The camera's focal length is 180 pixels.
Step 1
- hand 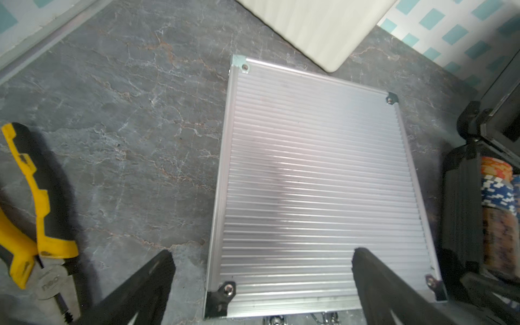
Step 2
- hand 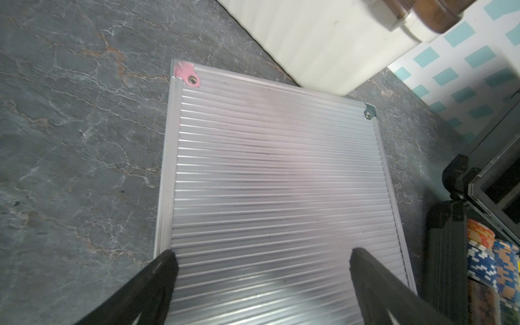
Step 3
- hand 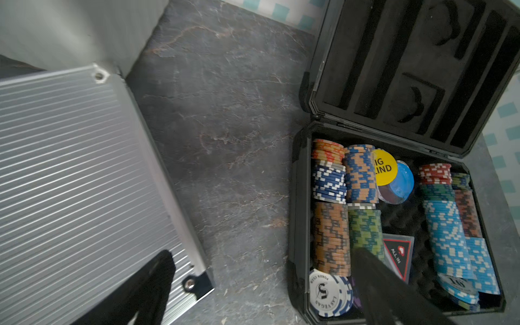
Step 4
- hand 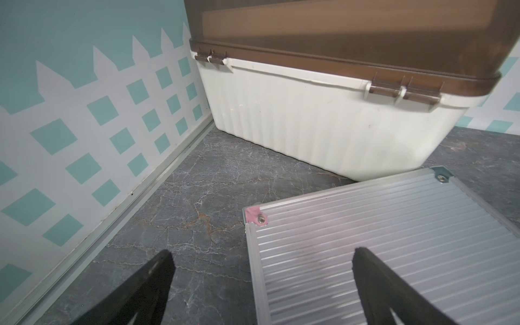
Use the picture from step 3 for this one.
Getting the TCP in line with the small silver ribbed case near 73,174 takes 13.7cm left and 1.9cm up.
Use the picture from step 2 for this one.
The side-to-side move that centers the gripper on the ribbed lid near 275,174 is 1.3cm right.
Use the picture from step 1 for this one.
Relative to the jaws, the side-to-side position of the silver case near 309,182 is 4.2cm right.
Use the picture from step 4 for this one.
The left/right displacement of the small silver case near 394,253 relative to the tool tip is 9.5cm right.
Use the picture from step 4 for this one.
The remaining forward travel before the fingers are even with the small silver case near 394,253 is 2.5cm.
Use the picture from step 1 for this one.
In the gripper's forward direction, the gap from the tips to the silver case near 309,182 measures 7.2cm.
